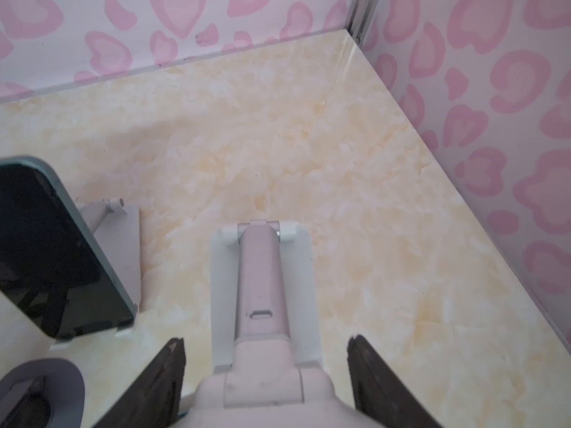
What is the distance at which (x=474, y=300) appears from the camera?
0.274 m

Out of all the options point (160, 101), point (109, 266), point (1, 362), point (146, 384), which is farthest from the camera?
point (160, 101)

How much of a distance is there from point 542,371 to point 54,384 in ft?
1.500

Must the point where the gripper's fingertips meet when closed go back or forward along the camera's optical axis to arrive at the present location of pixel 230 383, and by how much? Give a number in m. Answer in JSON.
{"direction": "back", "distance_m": 0.019}

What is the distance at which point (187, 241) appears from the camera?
0.254 metres

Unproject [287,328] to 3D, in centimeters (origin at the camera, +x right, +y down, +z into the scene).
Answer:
(0.0, 4.1, 9.3)

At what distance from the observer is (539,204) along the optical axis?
0.308 meters

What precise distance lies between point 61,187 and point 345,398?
26.9 cm

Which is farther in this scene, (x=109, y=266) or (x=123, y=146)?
(x=123, y=146)

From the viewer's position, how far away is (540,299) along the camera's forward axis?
0.334m

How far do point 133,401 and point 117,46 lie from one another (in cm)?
43.2

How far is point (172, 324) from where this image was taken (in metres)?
0.223

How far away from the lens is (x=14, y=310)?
0.685 feet

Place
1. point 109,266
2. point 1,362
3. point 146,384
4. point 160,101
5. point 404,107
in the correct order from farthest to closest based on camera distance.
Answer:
point 404,107 > point 160,101 > point 1,362 > point 109,266 > point 146,384

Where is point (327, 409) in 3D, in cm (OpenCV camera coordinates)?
(1.2, 5.3, 7.0)

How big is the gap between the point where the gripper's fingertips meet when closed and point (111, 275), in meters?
0.146

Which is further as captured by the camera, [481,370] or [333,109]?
[333,109]

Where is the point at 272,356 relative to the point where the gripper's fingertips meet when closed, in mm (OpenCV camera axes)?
(5, -5, -12)

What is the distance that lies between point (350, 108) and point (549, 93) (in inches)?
7.73

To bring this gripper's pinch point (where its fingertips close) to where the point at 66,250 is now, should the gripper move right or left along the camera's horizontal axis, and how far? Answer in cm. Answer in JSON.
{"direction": "left", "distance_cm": 13.8}

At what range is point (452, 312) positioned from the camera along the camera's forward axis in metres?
0.266

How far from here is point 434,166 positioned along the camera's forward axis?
334mm

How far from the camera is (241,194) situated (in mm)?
283

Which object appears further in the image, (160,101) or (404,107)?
(404,107)

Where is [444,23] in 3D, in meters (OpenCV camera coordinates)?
(0.207, -0.235, 0.338)

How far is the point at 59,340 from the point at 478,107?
1.691 ft

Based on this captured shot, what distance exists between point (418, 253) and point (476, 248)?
0.071 metres
